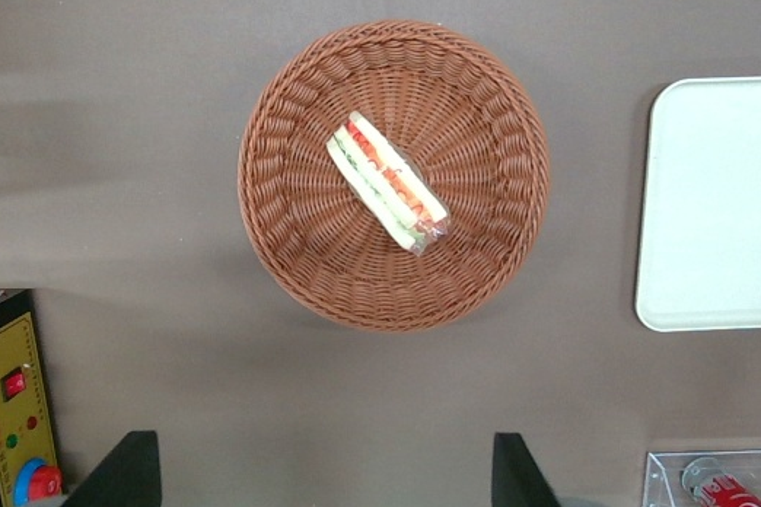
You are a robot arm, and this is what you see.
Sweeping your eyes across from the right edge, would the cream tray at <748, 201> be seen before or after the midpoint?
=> before
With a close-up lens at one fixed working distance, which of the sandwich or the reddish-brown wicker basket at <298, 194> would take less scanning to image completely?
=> the sandwich
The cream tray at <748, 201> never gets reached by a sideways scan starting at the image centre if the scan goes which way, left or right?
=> left
